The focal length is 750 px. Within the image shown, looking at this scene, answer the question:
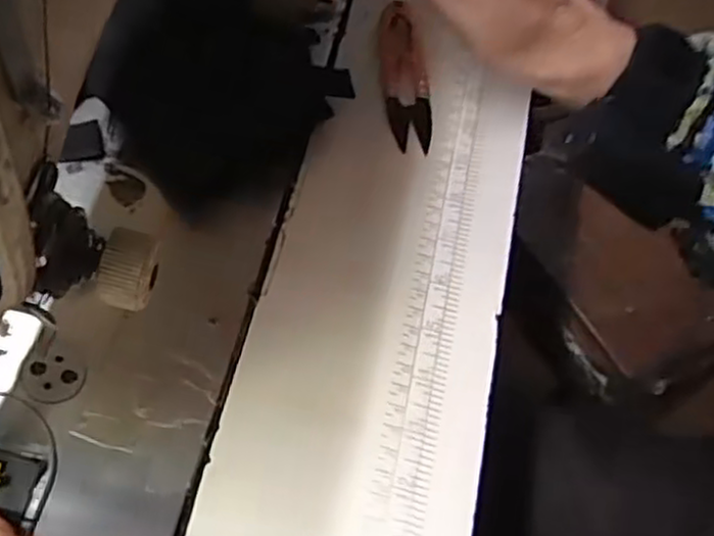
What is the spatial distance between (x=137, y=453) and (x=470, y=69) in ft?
0.902

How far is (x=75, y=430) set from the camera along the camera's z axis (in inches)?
11.48

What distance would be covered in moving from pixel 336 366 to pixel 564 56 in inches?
7.44

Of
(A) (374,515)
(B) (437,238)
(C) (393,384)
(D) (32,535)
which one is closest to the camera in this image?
(D) (32,535)

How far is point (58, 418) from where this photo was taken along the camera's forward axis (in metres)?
0.292

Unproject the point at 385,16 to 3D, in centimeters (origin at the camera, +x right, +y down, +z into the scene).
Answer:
(1.4, -14.2, 44.1)

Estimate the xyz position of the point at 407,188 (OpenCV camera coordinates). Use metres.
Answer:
(0.023, -0.040, 0.389)

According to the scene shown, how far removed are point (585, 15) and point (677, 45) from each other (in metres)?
0.052

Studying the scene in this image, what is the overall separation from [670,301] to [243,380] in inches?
18.66

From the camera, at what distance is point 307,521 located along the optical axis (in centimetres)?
29.2

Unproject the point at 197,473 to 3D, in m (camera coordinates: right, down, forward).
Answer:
(-0.065, 0.084, 0.294)

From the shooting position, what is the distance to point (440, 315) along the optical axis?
1.161ft

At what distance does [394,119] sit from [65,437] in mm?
234

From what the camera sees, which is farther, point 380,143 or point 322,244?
point 380,143

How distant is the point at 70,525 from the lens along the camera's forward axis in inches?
10.70

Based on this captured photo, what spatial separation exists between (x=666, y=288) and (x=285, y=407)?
0.466 m

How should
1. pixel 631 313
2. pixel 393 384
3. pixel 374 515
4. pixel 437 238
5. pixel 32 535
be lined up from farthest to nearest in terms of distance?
pixel 631 313
pixel 437 238
pixel 393 384
pixel 374 515
pixel 32 535

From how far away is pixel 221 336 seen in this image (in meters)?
0.327

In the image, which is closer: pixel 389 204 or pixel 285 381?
pixel 285 381

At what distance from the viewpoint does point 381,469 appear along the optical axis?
0.309 metres

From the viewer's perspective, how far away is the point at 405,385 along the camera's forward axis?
33.2cm

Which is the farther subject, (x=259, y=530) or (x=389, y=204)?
(x=389, y=204)

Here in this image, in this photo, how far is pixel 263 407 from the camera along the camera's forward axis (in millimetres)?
312
